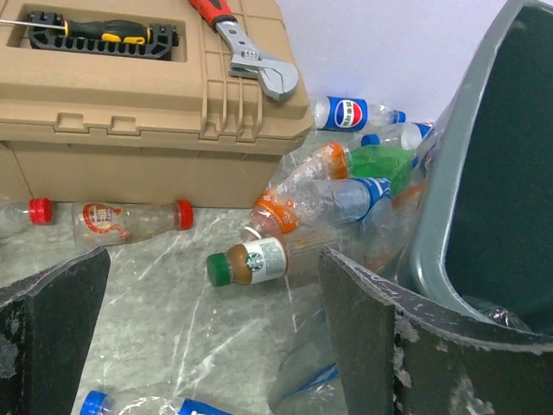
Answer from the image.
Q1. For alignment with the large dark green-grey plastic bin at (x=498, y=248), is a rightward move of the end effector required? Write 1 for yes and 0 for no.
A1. 1

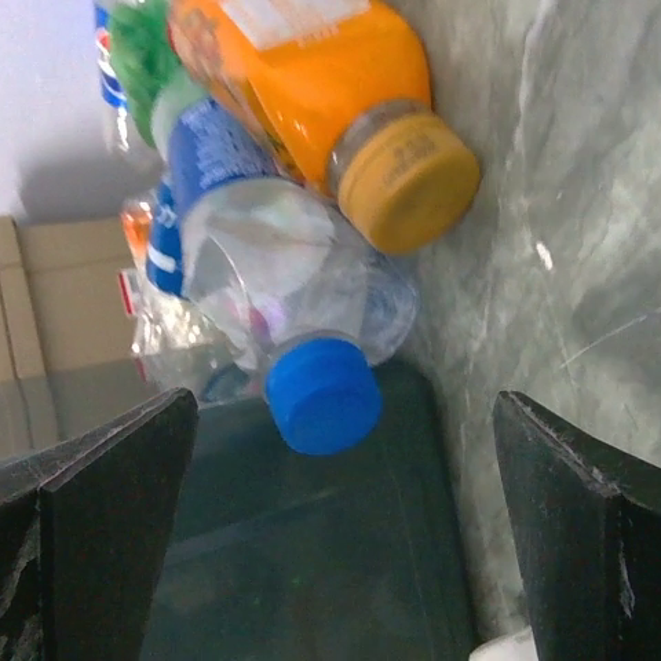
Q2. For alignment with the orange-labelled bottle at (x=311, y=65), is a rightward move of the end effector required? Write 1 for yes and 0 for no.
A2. 0

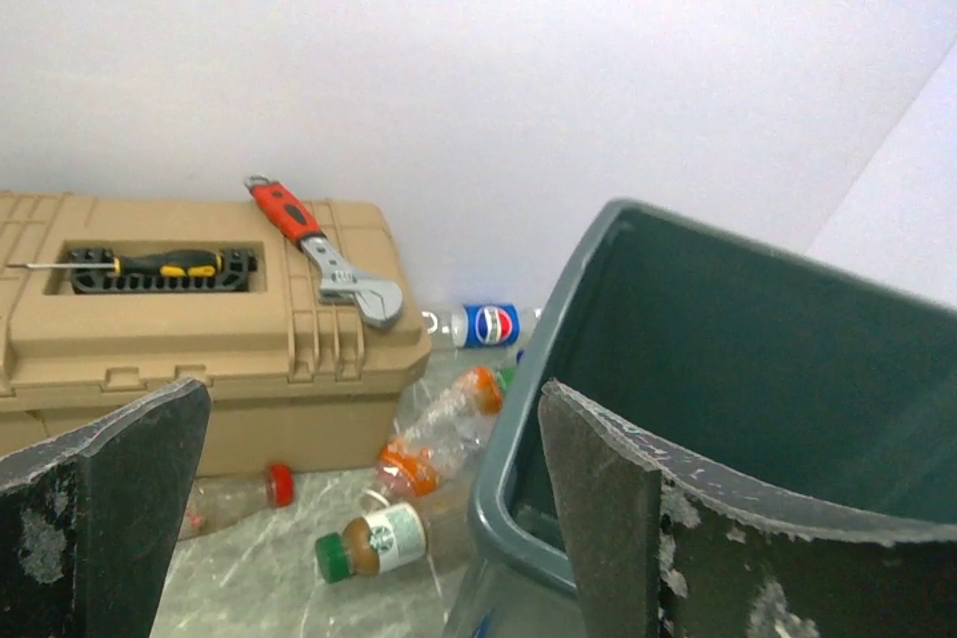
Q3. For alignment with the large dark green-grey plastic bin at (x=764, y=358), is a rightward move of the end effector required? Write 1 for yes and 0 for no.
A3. 1

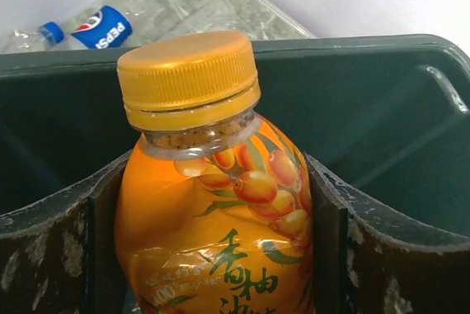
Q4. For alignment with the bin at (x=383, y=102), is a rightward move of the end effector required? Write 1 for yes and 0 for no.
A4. 1

